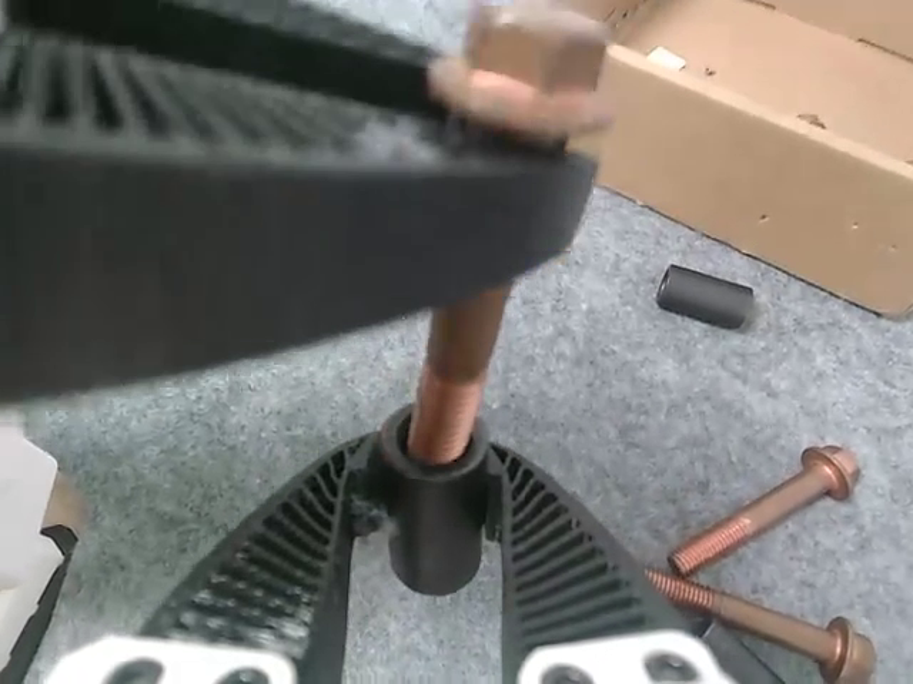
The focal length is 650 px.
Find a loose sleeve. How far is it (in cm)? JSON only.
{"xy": [702, 298], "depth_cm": 25.7}
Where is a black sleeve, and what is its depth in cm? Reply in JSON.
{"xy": [431, 535], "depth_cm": 11.7}
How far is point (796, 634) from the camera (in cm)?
20.1
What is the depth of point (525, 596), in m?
0.088
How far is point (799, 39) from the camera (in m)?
0.361
